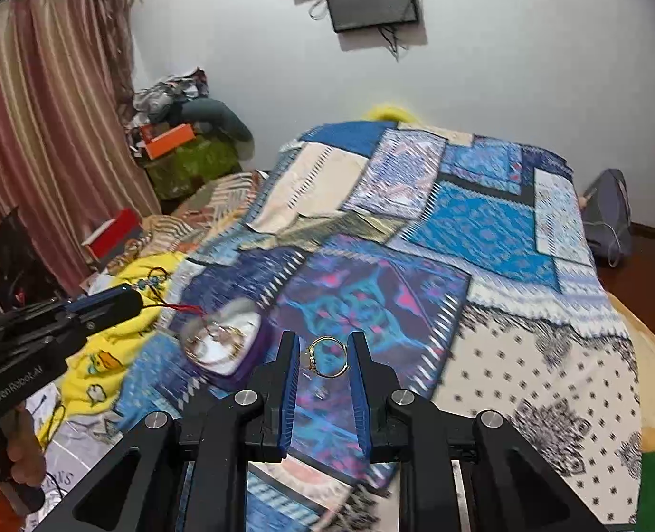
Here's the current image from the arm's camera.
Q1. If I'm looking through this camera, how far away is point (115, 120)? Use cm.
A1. That's 133.2 centimetres.

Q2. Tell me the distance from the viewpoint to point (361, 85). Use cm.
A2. Close to 122.0 centimetres.

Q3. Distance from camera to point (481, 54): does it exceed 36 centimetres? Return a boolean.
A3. true

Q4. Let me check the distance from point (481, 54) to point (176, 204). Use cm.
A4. About 186.1 centimetres, straight-line.

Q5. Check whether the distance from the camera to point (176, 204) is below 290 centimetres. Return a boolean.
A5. true

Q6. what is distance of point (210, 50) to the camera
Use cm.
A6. Roughly 130.3 centimetres from the viewpoint.

